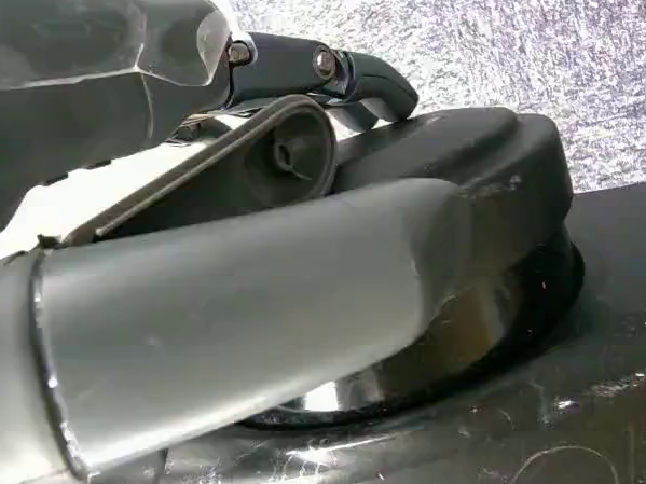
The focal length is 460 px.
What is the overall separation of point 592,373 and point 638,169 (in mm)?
708

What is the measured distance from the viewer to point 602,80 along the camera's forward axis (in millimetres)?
653

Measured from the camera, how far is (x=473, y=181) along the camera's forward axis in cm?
8.4

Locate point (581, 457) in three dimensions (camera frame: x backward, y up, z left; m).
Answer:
(-0.087, -0.040, -0.048)

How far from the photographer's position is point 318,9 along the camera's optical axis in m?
0.984

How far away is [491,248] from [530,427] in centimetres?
3.4

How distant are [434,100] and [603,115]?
30.9 cm

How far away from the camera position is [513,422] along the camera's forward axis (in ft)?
0.281

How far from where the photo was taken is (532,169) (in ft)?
0.295

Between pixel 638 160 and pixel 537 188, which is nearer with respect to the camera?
pixel 537 188

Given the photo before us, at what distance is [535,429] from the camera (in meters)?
0.086

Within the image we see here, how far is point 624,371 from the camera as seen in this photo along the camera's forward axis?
8.7 cm

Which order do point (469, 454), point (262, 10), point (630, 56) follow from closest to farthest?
point (469, 454) → point (630, 56) → point (262, 10)

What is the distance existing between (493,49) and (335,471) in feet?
2.665

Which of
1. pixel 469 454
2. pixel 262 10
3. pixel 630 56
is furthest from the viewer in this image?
pixel 262 10

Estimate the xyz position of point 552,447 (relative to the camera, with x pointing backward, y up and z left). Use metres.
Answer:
(-0.086, -0.038, -0.042)

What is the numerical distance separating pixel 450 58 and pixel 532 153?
82.3 centimetres

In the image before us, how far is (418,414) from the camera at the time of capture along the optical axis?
87 mm

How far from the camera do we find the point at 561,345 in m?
0.092

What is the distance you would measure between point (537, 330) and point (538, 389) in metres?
0.013

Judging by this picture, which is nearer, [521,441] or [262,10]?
[521,441]

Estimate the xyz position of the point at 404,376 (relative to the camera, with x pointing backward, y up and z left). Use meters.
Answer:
(-0.089, -0.026, -0.016)

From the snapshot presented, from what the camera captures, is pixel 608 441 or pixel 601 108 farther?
pixel 601 108
